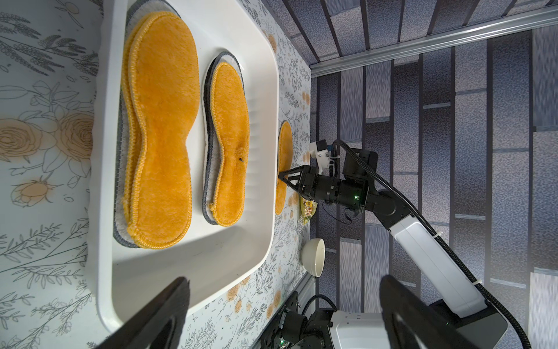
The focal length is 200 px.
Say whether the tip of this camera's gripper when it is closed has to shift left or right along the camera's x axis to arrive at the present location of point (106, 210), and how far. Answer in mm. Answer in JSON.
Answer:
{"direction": "left", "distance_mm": 122}

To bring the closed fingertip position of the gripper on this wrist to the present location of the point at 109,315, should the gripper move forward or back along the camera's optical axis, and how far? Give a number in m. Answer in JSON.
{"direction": "forward", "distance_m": 0.042}

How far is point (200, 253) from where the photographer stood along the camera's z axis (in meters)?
0.28

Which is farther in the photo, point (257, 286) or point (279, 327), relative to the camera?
point (279, 327)

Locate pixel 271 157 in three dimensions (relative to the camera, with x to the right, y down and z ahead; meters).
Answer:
(-0.019, -0.027, 0.355)

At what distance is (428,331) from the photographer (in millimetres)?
65

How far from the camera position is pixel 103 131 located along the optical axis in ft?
0.45

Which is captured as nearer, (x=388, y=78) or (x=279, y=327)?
(x=279, y=327)

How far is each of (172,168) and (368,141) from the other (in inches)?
27.05

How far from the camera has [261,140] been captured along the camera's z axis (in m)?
0.36

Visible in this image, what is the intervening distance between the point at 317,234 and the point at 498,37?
0.80 m

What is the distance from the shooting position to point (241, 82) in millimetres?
333

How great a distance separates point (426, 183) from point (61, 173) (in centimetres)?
81.3

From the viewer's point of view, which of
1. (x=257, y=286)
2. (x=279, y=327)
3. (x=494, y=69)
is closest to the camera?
(x=257, y=286)

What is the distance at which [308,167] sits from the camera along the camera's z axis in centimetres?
47.4

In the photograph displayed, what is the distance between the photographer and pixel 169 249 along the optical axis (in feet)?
0.81

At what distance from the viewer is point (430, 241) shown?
35.9cm

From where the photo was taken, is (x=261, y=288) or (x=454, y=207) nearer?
(x=261, y=288)

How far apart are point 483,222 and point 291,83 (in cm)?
68.1

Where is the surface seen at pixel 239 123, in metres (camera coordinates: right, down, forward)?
(-0.067, -0.076, 0.317)

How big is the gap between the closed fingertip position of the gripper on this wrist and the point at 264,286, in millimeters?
419

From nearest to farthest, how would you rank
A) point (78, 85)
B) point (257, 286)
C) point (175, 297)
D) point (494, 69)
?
point (175, 297) → point (78, 85) → point (257, 286) → point (494, 69)

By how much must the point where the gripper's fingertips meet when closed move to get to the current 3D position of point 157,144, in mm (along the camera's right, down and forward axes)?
(-122, -77, 97)

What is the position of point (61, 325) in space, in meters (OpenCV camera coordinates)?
(-0.188, 0.121, 0.167)

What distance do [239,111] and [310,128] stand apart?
0.51 metres

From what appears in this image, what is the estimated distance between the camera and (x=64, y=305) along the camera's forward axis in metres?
0.17

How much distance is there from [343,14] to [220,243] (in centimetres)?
62.7
